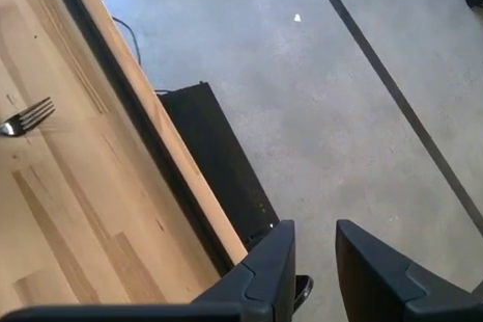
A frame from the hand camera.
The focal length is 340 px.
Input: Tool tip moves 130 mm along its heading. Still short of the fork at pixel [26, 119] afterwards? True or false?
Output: True
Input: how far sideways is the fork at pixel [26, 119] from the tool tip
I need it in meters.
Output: Left: 0.325 m
